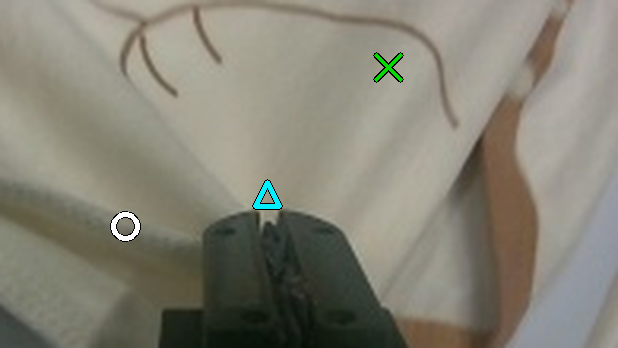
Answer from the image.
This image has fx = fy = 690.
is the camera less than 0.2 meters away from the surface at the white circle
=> Yes.
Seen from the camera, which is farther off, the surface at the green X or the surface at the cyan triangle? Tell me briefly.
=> The farther one is the surface at the green X.
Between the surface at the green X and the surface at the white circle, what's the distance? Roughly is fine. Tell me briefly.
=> They're about 0.07 meters apart.
